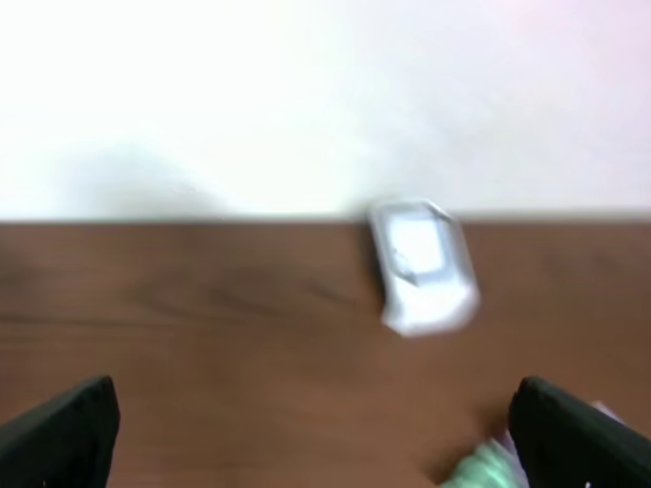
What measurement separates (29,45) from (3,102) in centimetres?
6.7

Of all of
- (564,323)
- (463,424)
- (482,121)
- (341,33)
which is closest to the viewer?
(341,33)

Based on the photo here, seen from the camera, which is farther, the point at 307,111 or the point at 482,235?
the point at 482,235

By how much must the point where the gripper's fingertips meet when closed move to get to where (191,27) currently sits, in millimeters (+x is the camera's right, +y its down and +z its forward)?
(-106, -211, 261)

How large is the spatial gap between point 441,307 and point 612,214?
1.360 feet

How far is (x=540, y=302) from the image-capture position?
0.562 meters

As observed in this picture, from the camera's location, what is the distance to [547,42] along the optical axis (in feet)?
1.390

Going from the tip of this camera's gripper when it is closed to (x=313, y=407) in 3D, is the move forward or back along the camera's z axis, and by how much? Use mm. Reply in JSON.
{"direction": "forward", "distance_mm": 335}

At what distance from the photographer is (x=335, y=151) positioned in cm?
48.8

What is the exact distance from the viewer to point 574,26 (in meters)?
0.414

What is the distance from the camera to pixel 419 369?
1.562 feet

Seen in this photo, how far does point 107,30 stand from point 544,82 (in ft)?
1.370

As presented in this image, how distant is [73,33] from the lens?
343 millimetres

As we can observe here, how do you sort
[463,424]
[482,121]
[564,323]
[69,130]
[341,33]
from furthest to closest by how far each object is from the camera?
[564,323]
[482,121]
[463,424]
[69,130]
[341,33]

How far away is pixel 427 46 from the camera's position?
1.330 feet

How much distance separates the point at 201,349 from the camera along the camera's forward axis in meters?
0.444

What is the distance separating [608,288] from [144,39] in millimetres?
627

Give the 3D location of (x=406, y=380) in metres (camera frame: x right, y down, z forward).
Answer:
(0.085, 0.144, 0.465)

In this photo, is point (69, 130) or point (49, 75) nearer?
point (49, 75)

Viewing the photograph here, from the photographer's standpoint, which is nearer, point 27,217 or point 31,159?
point 31,159

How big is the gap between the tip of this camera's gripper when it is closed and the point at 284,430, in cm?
34.9

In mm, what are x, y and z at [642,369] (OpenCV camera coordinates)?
(377, 150, 529)

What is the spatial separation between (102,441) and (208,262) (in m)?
0.426

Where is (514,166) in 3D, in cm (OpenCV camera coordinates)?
(23.8, -9.8, 56.0)

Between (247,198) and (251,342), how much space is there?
17.2 centimetres

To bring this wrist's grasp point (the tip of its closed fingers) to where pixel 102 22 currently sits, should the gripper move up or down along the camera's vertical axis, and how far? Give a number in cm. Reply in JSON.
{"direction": "up", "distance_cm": 20.9}

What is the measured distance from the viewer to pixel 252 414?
0.415 metres
